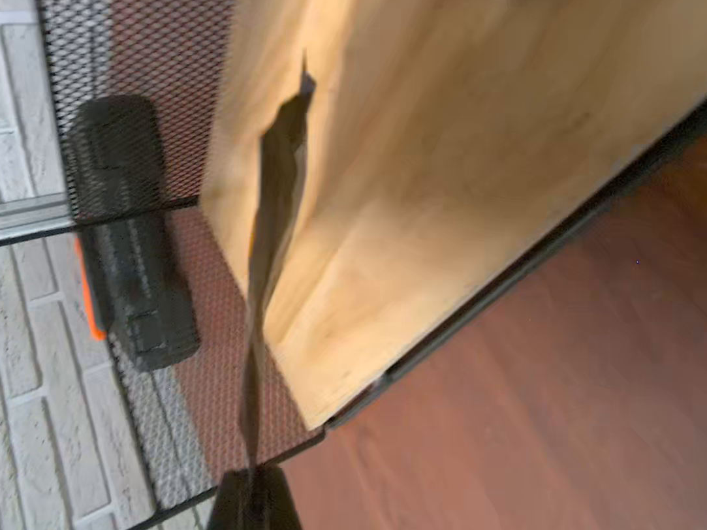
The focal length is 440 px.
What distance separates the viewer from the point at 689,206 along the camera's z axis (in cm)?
10.0

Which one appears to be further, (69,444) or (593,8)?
(69,444)

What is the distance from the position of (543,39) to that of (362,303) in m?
0.095

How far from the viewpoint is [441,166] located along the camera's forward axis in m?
0.127

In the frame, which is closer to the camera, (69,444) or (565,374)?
(565,374)

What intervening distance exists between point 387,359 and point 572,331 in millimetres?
62

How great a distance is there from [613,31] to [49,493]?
614 millimetres

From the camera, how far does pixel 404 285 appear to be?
14.9 centimetres

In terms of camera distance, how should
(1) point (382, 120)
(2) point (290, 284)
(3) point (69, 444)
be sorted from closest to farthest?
(1) point (382, 120) < (2) point (290, 284) < (3) point (69, 444)

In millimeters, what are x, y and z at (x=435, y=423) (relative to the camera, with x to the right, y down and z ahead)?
(27, 53, 170)

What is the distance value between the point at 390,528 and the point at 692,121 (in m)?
0.182

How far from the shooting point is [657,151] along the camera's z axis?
0.099 meters

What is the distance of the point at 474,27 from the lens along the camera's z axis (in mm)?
109

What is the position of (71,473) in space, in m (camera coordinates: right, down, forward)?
(-0.339, 0.236, 0.477)

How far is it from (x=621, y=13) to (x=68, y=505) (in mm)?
615

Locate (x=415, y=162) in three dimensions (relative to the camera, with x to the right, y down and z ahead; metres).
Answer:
(0.016, -0.028, 0.133)

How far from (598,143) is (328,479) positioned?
0.205m

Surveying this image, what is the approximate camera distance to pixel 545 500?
14.2 cm

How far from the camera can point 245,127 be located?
20.7 cm

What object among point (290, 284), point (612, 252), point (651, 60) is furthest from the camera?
point (290, 284)

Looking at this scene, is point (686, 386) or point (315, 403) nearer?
point (686, 386)

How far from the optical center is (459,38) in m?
0.113

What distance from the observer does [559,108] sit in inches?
4.03
